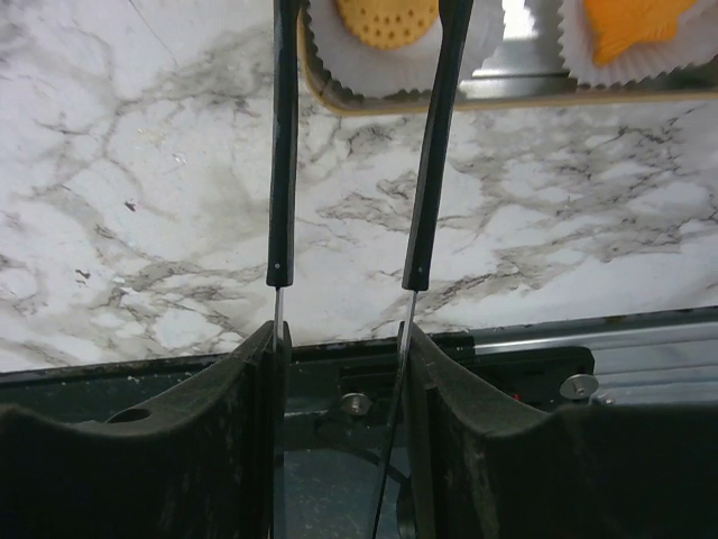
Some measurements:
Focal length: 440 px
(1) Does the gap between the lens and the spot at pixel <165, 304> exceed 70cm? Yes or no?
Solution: No.
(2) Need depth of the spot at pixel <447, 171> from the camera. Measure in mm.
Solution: Roughly 255mm.
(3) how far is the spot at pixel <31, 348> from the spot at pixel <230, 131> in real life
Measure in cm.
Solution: About 28.3cm, straight-line.
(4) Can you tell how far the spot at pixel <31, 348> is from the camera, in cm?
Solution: Roughly 37.3cm from the viewpoint.
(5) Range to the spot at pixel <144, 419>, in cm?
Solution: It's 6.9cm away.
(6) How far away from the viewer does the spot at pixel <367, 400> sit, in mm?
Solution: Approximately 380mm.
